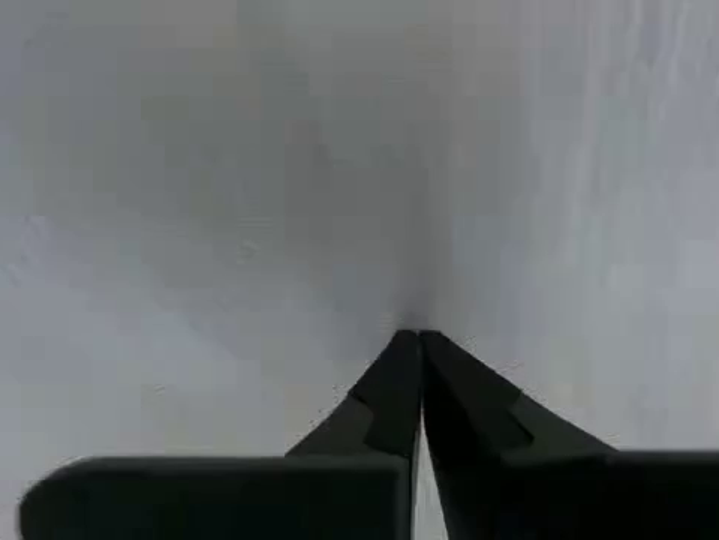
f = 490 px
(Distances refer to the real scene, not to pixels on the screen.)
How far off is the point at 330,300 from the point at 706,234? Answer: approximately 8.9 cm
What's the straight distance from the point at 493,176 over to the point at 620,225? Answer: approximately 3.2 cm
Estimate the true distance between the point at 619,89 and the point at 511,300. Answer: approximately 5.0 cm
